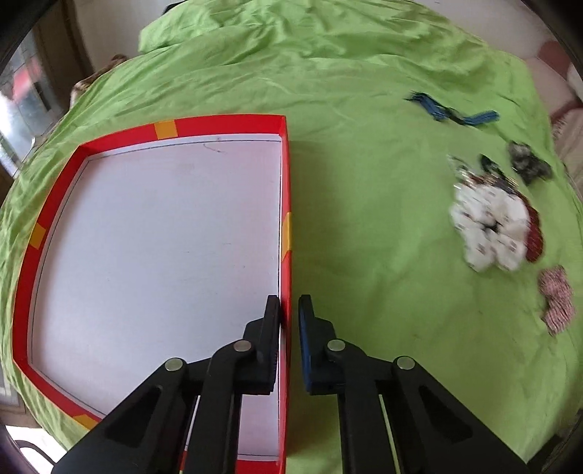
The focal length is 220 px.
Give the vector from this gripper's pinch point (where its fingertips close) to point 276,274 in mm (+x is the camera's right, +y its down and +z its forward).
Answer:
(-8, -16, 6)

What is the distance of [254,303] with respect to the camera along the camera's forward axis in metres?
0.127

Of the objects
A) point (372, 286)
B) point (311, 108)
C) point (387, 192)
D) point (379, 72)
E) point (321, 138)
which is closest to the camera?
point (372, 286)

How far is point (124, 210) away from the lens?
14.9 centimetres

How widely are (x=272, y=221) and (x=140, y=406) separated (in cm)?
13.2

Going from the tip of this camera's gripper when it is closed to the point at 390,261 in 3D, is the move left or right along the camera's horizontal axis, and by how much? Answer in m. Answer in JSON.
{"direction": "right", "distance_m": 0.067}

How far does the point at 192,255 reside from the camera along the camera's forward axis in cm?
13.8

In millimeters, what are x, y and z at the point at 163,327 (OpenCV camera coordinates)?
(-78, 52, 115)

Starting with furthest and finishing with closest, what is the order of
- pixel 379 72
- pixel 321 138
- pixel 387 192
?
pixel 379 72 → pixel 321 138 → pixel 387 192

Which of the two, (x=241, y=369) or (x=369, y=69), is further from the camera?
(x=369, y=69)

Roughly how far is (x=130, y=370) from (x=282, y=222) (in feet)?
0.465

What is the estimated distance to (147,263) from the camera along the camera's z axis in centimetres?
13.2

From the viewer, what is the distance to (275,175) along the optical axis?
171 millimetres

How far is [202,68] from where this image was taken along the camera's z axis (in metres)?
0.279

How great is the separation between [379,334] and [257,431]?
90 mm

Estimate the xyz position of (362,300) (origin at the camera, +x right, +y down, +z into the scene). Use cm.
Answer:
(4.3, 3.4, 12.5)

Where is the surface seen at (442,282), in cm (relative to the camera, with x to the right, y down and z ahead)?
(10.9, 2.8, 13.1)

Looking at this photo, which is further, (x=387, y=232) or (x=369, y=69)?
(x=369, y=69)

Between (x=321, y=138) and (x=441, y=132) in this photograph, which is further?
(x=441, y=132)

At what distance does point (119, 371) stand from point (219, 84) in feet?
1.140

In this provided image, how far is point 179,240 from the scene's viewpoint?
142 mm

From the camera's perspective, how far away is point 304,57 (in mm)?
311

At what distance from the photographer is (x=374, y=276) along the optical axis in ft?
0.432

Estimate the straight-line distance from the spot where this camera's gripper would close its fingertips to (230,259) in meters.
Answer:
0.046

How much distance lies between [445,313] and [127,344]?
0.698ft

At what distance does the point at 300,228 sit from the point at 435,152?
0.190 m

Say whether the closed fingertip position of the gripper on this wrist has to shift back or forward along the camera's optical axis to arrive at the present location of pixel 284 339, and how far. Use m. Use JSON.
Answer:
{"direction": "back", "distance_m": 0.027}
